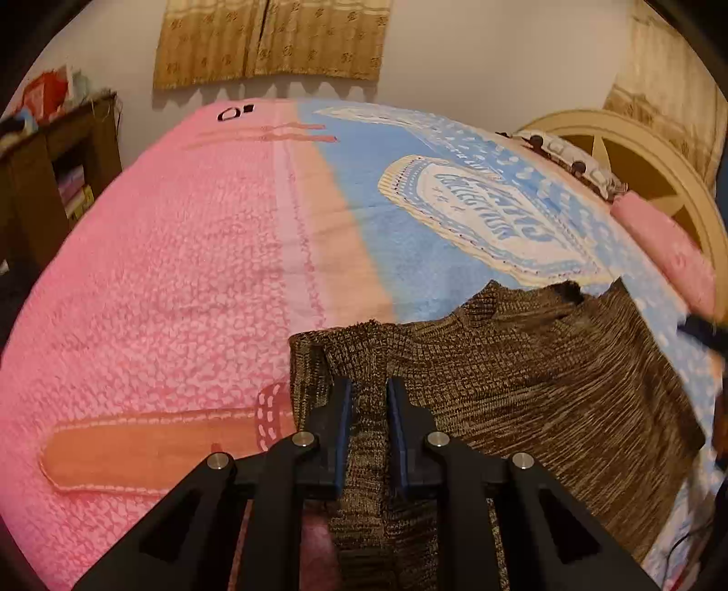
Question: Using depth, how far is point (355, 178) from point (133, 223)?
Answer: 0.247 meters

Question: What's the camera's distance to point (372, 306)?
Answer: 0.172 meters

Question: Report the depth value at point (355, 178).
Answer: 0.301 meters

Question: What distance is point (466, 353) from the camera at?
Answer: 0.149 meters

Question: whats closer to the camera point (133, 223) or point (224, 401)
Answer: point (224, 401)

